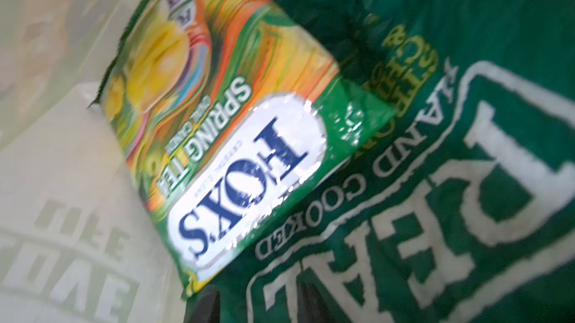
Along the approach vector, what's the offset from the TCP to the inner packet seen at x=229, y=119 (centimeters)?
4.4 centimeters.
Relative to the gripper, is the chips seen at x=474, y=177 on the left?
No.
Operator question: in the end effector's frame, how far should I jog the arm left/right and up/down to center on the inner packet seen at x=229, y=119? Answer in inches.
Left 0.4 inches, up 1.8 inches.
